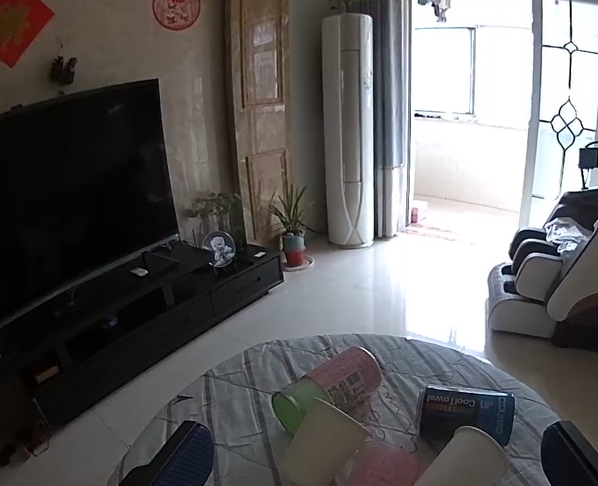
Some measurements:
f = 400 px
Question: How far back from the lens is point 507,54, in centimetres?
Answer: Maybe 286 cm.

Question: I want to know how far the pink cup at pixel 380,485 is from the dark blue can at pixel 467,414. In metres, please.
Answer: It's about 0.13 m.

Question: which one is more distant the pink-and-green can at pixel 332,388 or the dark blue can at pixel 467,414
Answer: The pink-and-green can is farther.

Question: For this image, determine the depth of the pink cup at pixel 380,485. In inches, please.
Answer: The depth is 12 in.

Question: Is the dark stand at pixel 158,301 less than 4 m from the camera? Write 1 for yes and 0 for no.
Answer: 1

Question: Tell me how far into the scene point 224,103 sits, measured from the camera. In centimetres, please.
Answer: About 233 cm from the camera.

